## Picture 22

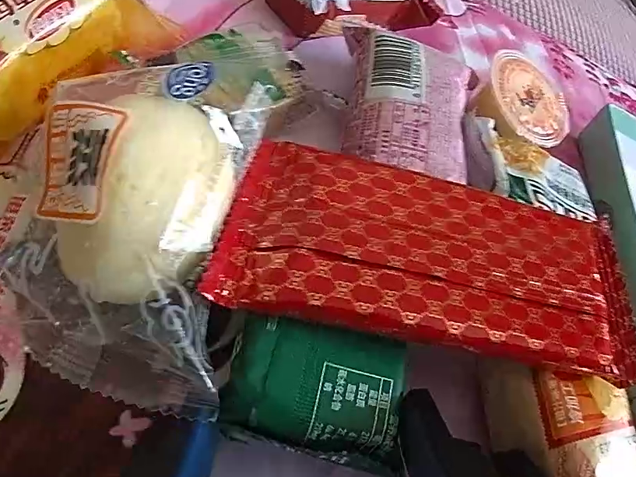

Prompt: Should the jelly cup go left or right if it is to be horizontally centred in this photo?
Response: Left

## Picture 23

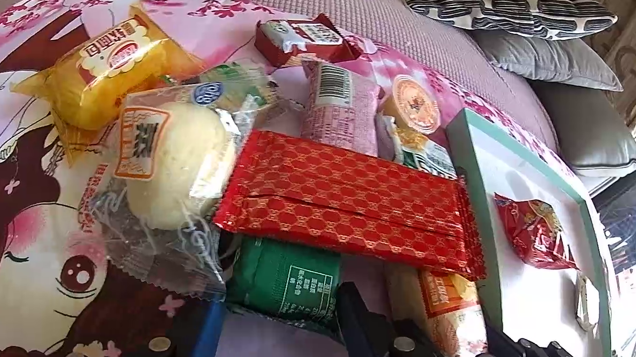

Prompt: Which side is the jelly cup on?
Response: Right

